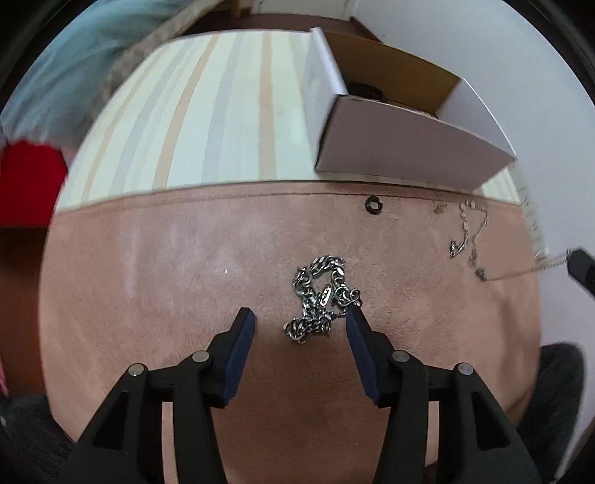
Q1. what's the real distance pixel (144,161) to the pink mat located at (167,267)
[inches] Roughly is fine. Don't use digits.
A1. Four inches.

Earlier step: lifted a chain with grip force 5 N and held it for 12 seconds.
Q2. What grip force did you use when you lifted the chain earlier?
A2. I used a grip force of 5 N.

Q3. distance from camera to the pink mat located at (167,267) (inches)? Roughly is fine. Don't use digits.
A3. Five inches.

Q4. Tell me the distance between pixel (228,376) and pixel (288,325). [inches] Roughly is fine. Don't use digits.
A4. Two inches.

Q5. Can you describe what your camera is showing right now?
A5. Two black gripper fingers reach over a pinkish-brown mat with metal chains on it, and an open box stands behind them on a striped surface.

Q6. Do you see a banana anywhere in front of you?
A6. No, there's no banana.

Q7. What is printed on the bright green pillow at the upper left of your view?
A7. The pillow there is blue, not green.

